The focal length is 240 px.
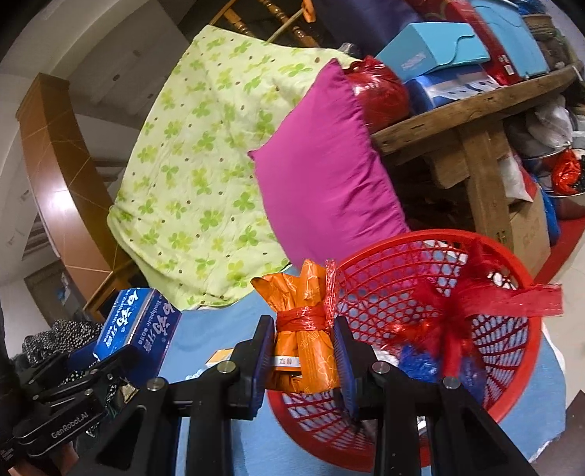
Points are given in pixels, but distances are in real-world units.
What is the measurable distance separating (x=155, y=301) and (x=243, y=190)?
3.142 ft

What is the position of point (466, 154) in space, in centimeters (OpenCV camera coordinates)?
(34.2, -17.6, 36.5)

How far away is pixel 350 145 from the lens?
11.68 inches

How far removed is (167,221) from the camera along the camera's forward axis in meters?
1.12

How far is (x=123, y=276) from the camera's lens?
3.449ft

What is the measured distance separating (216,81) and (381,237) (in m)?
1.00

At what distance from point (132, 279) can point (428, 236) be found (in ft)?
4.53

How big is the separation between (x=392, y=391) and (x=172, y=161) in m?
1.31

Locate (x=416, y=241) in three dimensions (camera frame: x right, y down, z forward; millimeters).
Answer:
(140, 2, 246)

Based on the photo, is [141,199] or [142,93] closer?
[141,199]

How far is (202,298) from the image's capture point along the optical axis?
0.94 m

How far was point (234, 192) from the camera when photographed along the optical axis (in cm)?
110.4

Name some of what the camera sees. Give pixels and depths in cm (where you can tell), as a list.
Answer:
- red mesh basket [502, 366]
- wooden table [472, 112]: 31.4 cm

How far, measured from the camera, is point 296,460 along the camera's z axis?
196 mm

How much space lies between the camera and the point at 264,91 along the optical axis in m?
0.67

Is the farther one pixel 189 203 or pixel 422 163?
pixel 189 203

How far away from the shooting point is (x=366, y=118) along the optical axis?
36.1cm
